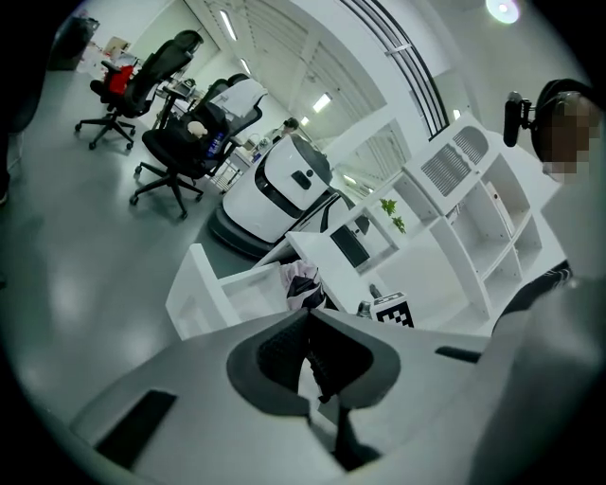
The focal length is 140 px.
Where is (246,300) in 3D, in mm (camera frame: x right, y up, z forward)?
(-157, -165, 357)

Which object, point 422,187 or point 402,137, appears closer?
point 422,187

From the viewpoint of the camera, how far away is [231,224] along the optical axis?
1.035 m

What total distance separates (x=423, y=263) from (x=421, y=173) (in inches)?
33.68

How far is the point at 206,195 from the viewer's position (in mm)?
1263

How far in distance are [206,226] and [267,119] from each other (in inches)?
233.95

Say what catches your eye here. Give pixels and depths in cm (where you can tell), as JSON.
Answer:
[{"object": "drawer", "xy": [204, 299], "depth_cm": 13.8}, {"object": "umbrella", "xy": [304, 284]}]

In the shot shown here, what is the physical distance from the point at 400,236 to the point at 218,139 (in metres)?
1.367

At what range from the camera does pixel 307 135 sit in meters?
4.902

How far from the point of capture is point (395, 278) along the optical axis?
1103 mm

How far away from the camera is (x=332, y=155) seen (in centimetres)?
161.8

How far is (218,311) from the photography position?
0.129 meters

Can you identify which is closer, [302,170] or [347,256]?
[347,256]

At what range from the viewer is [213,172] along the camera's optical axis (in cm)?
91.2

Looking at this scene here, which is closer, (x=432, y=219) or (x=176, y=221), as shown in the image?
(x=432, y=219)

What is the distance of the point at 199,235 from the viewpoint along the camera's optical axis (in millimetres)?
920

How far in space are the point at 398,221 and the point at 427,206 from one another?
161mm

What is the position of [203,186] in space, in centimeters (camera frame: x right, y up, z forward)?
(-109.6, 59.1, 130.5)
